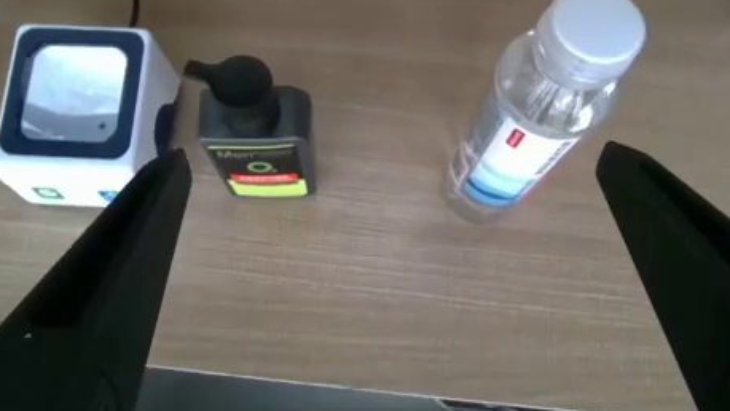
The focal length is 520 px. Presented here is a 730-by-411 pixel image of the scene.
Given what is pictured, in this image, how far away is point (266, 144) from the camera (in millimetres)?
296

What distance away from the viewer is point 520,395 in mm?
356

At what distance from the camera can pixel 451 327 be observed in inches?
14.52

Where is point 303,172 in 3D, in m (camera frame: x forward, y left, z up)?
(0.340, 0.040, 0.021)

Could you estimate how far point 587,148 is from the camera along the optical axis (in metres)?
0.42

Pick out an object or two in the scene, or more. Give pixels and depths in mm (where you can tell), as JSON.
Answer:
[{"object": "clear water bottle", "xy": [534, 105]}, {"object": "white barcode scanner", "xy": [74, 105], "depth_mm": 337}, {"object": "dark pump bottle", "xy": [255, 144], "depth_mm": 295}]

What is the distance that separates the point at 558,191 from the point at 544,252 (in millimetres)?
51

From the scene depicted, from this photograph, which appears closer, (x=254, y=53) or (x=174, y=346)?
(x=174, y=346)

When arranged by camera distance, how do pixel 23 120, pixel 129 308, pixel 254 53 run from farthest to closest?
pixel 254 53, pixel 23 120, pixel 129 308

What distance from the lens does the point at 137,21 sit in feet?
1.43

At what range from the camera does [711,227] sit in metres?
0.10

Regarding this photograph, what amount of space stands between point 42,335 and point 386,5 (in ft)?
1.43

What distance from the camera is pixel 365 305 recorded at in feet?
1.22

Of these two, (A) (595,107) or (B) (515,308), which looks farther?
(B) (515,308)

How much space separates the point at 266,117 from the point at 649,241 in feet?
0.69

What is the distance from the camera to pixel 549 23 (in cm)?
21.8

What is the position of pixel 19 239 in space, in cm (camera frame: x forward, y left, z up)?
(36.8, 24.7, -2.5)

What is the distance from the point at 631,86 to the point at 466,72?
14.0 centimetres
